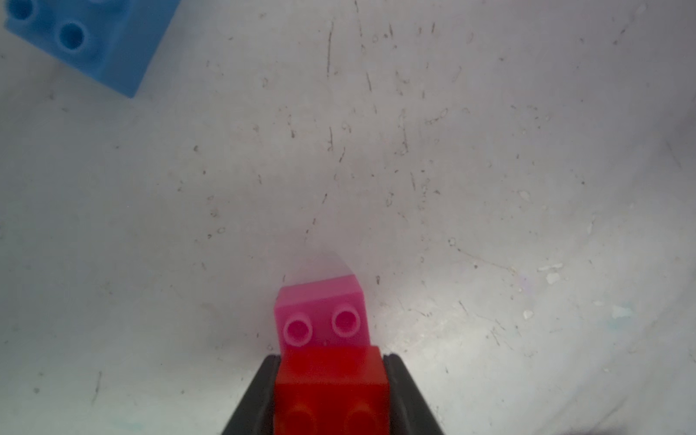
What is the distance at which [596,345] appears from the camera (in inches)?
5.30

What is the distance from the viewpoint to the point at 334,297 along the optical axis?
102 mm

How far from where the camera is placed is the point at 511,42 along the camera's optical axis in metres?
0.120

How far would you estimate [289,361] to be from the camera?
90 mm

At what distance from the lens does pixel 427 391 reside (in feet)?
0.418

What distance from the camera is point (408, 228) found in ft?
0.398

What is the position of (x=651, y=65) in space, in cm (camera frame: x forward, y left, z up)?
(12.8, -12.8, 6.0)

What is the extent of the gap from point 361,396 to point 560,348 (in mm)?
102

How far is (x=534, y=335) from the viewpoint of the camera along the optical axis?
0.131 m

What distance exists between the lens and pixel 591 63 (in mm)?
125

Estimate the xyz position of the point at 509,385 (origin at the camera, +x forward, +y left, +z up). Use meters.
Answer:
(0.131, -0.069, -0.067)

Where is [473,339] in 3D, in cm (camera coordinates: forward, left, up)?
(12.8, -5.3, -4.8)

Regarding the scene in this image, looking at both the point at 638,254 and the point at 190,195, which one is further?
the point at 638,254

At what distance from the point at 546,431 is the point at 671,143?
12.9cm

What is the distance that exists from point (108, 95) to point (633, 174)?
0.706 feet

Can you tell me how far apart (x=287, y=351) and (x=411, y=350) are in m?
0.055

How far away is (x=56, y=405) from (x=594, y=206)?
0.232 m

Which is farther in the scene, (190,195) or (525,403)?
(525,403)

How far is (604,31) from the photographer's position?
124 millimetres

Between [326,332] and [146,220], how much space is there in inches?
3.13

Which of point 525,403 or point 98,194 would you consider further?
point 525,403
